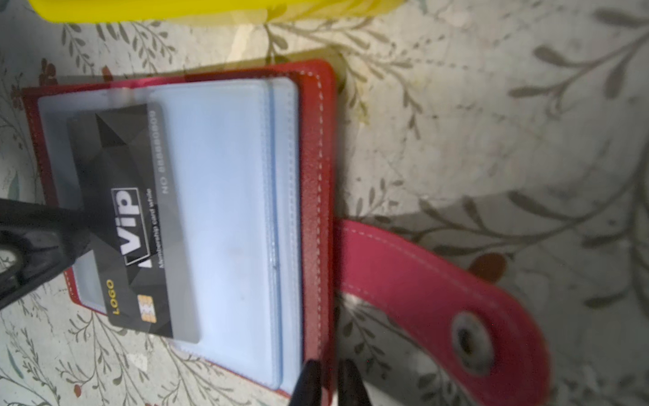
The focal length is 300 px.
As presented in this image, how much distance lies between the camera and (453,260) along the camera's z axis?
0.080 meters

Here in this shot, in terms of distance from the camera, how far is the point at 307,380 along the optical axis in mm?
82

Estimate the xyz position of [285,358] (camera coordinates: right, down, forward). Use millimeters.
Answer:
(-13, 48, 101)

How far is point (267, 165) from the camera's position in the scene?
3.43 inches

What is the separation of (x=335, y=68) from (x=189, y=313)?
94 millimetres

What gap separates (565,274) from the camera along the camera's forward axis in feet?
0.227

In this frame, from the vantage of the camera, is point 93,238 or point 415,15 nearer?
point 415,15

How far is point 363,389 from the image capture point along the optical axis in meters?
0.079

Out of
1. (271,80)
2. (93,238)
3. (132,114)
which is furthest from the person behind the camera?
(93,238)

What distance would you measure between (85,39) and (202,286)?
114mm

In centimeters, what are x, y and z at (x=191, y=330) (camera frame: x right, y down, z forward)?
(-5.0, 4.4, 11.5)

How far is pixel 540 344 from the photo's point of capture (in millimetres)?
73

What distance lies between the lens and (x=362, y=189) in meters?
0.088

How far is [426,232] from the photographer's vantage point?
8.2cm

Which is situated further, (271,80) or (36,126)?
(36,126)

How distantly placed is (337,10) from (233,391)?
5.34 inches

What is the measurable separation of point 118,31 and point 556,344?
0.578 ft

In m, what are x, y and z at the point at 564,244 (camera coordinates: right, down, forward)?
(0.055, 0.009, 0.068)

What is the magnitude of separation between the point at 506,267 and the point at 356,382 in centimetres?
4.8

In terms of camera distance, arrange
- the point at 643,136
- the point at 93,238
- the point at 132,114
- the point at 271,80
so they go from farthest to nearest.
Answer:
the point at 93,238, the point at 132,114, the point at 271,80, the point at 643,136

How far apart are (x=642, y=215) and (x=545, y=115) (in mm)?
27

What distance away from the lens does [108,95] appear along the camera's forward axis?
11.5 cm
